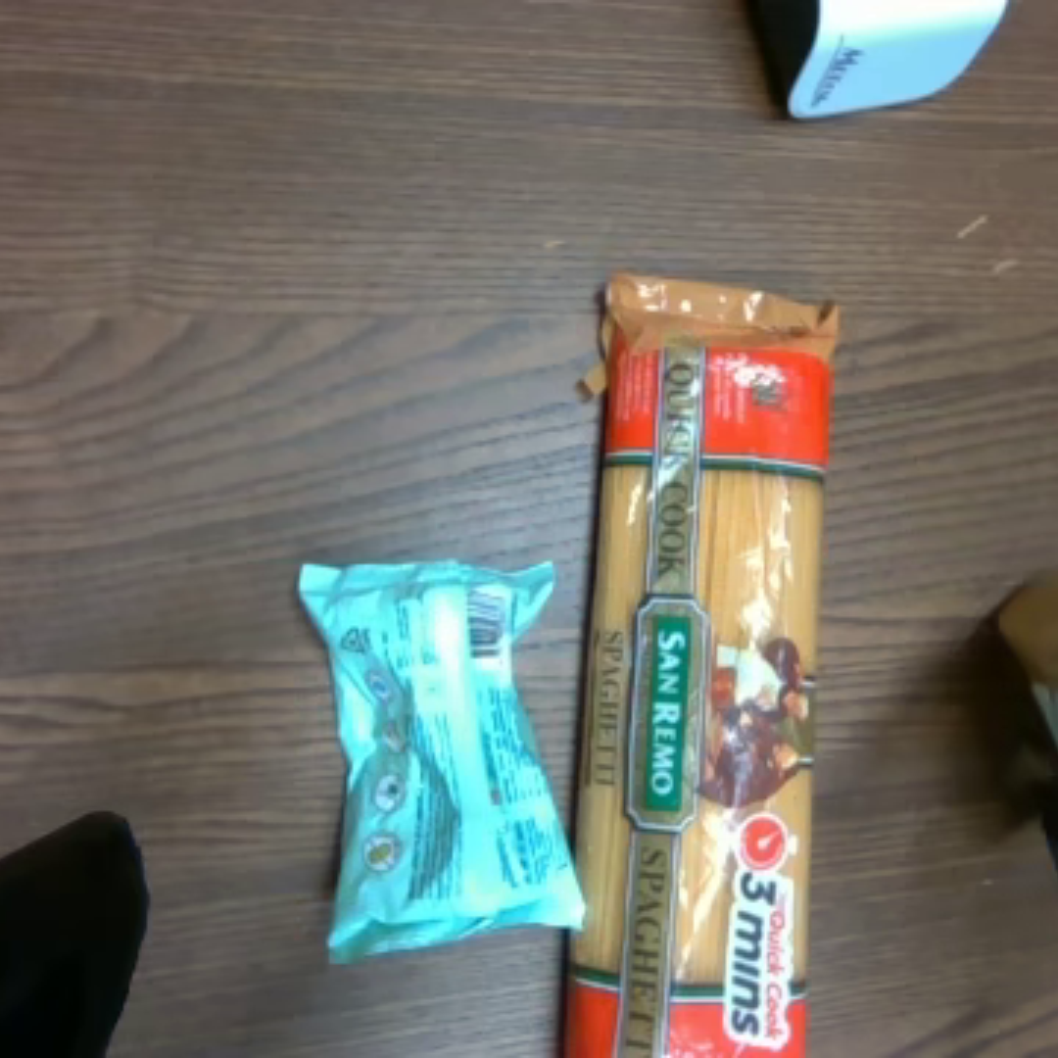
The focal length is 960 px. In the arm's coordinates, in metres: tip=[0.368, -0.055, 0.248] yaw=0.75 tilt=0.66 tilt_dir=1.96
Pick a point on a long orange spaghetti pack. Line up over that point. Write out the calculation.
Long orange spaghetti pack: pixel (718, 351)
Spot straight below the gripper: (438, 740)
Gap right in the picture ≈ 0.096 m
Gap up in the picture ≈ 0.141 m
Picture right, in the arm's axes = (cos(yaw), sin(yaw)) = (cos(0.75), sin(0.75)) = (0.732, 0.682)
Picture up, in the arm's axes = (-sin(yaw), cos(yaw)) = (-0.682, 0.732)
Move = gap right × picture right + gap up × picture up = 0.096 × (0.732, 0.682) + 0.141 × (-0.682, 0.732) = (-0.026, 0.169) m
New position = tip + move = (0.368, -0.055) + (-0.026, 0.169) = (0.342, 0.114) m
Length of the move = √((-0.026)² + 0.169²) = 0.171 m
Lined up to begin with (within 0.02 m)? 0.171 ≥ 0.02, so no
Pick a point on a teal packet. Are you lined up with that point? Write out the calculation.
Teal packet: pixel (456, 853)
Spot straight below the gripper: (438, 740)
Gap right in the picture ≈ 0.008 m
Gap up in the picture ≈ -0.036 m
Picture right, in the arm's axes = (cos(yaw), sin(yaw)) = (cos(0.75), sin(0.75)) = (0.732, 0.682)
Picture up, in the arm's axes = (-sin(yaw), cos(yaw)) = (-0.682, 0.732)
Move = gap right × picture right + gap up × picture up = 0.008 × (0.732, 0.682) + (-0.036) × (-0.682, 0.732) = (0.030, -0.021) m
New position = tip + move = (0.368, -0.055) + (0.030, -0.021) = (0.398, -0.076) m
Length of the move = √(0.030² + (-0.021)²) = 0.037 m
Lined up (within 0.02 m)? 0.037 ≥ 0.02, so no
